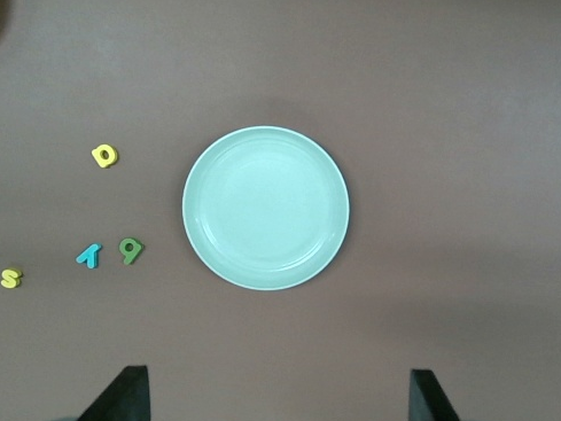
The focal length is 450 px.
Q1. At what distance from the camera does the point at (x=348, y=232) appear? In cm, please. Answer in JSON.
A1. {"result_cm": 55.6}

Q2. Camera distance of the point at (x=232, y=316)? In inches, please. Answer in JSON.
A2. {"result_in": 23.0}

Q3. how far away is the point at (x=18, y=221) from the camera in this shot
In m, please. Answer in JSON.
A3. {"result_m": 0.581}

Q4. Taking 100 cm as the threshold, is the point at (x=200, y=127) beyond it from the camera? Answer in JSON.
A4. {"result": false}

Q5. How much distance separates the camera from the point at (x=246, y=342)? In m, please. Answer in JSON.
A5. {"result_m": 0.590}

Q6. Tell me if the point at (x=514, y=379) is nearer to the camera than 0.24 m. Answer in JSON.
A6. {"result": false}

